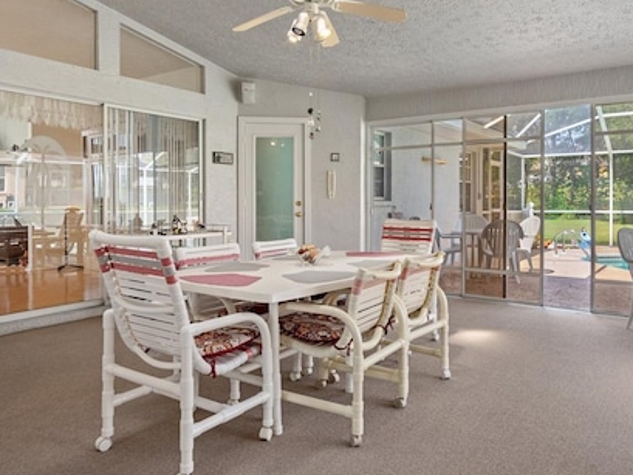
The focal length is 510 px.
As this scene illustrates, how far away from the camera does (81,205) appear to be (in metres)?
5.22

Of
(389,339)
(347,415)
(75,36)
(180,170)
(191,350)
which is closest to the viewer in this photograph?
(191,350)

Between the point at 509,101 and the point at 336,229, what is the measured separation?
8.84 ft

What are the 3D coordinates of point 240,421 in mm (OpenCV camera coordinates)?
(-390, 952, 2680)

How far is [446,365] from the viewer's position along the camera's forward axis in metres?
3.28

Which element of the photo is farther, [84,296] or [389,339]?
[84,296]

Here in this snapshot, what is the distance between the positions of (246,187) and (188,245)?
1.27 metres

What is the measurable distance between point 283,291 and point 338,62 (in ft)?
13.0

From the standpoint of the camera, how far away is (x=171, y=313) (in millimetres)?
2069

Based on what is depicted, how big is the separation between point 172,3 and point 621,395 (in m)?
4.80

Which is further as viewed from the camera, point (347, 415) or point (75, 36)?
point (75, 36)

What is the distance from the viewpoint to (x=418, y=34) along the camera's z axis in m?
4.65

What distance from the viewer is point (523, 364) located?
3.60m

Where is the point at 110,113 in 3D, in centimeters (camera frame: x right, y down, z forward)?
(-211, -128, 524)

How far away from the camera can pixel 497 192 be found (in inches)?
236

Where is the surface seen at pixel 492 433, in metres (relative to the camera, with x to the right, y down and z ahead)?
(0.87, 0.96, 2.50)

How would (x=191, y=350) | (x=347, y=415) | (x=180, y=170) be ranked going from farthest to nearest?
(x=180, y=170) → (x=347, y=415) → (x=191, y=350)

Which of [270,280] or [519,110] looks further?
[519,110]

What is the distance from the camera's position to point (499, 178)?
5967 mm

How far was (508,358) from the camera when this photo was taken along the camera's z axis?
374 cm

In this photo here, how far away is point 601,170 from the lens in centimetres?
530

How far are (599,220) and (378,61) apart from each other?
2.93 m

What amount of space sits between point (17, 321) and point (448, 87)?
17.3 feet
